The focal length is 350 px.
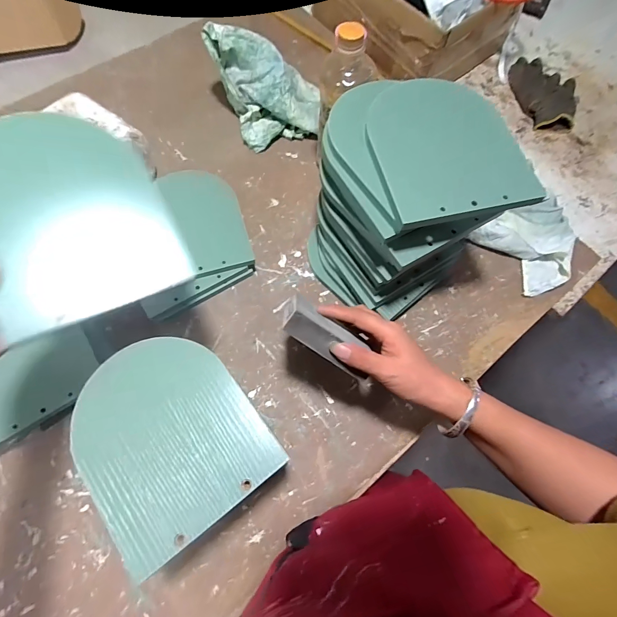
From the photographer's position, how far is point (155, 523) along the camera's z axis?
0.284m

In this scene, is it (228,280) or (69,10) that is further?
(69,10)

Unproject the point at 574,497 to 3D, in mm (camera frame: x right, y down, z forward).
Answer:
(236, 168, 310)

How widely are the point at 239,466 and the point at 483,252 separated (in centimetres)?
47.5

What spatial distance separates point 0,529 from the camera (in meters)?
0.394

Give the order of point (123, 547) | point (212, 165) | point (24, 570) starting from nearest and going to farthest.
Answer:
point (123, 547) < point (24, 570) < point (212, 165)

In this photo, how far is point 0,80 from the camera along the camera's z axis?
0.625 meters

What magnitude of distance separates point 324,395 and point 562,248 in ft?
1.377

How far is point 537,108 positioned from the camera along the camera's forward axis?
662 mm

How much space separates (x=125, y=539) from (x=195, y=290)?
0.291m

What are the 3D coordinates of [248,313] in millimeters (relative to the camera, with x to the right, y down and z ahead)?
(-86, 7, 497)

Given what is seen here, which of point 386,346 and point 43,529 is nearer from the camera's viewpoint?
point 386,346

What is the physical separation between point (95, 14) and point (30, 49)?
0.500ft

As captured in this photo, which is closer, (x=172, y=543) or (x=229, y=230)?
(x=172, y=543)

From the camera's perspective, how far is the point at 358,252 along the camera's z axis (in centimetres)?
42.3

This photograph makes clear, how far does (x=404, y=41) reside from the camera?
62.0 centimetres

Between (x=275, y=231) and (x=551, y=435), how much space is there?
42.8cm

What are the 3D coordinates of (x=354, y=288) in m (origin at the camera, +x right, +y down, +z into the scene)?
(0.062, -0.027, 0.470)

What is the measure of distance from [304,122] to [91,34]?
48.8 centimetres

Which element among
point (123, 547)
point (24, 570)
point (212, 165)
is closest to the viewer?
point (123, 547)

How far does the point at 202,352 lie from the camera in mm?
334

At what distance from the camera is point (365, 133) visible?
364 mm

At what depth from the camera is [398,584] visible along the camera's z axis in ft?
0.667
